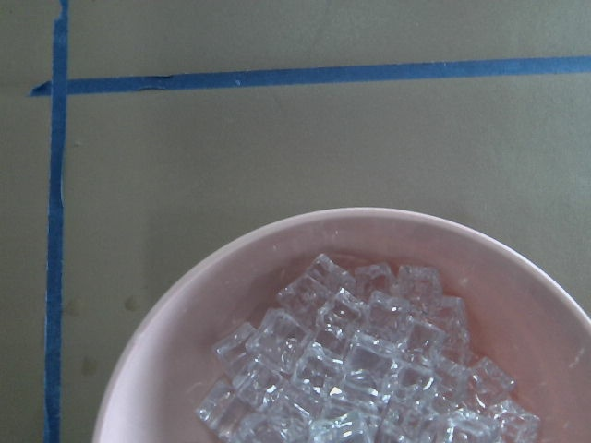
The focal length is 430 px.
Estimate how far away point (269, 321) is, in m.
0.218
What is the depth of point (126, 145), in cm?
26.9
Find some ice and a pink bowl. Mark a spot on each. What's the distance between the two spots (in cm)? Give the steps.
Ice: at (231, 351), depth: about 22.1 cm
Pink bowl: at (528, 325), depth: about 18.4 cm
Offset in the image plane: about 13.6 cm
Depth offset = 22.1 - 18.4 = 3.7 cm
Straight-line distance = sqrt(offset in the image plane^2 + depth offset^2) = sqrt(13.6^2 + 3.7^2) = 14.1 cm
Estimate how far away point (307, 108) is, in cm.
26.6
